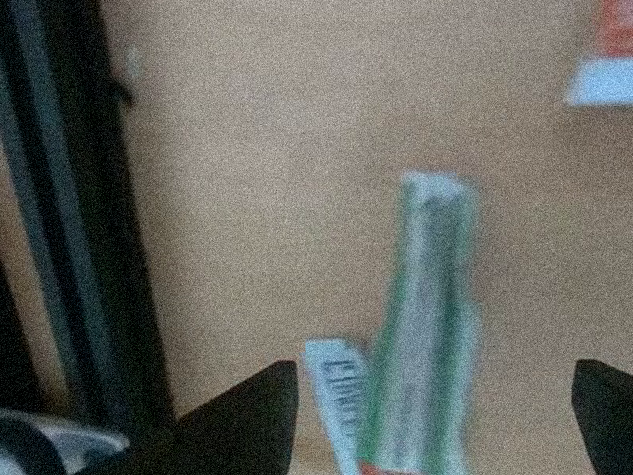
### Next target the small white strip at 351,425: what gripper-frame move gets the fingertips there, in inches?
left 0.8 in, down 1.6 in, forward 1.5 in

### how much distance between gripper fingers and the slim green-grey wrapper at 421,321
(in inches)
roughly 1.5 in

